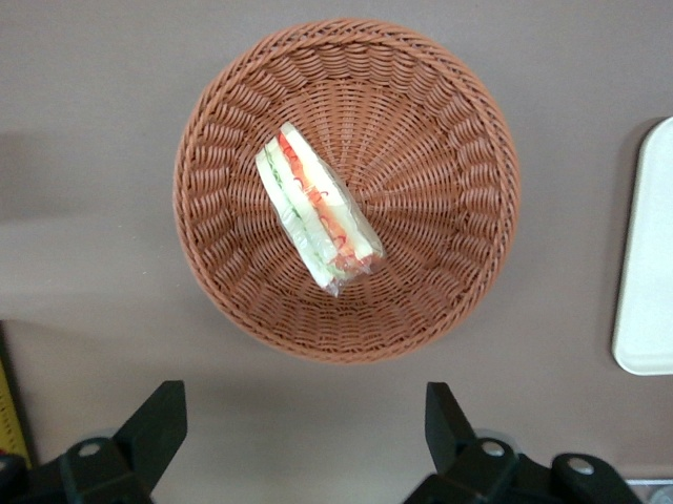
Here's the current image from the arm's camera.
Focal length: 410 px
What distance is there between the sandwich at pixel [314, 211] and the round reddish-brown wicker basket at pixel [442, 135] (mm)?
Somewhere around 149 mm.
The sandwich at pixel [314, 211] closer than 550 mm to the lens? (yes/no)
Yes
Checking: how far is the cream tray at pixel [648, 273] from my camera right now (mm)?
Estimated at 412 mm.
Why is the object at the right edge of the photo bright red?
It isn't red; the object at the right edge is white.
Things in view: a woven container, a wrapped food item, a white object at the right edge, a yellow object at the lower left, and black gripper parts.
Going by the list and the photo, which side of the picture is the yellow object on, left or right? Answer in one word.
Left
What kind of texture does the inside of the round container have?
It has a woven texture, with strands radiating out from the middle and others weaving around them.
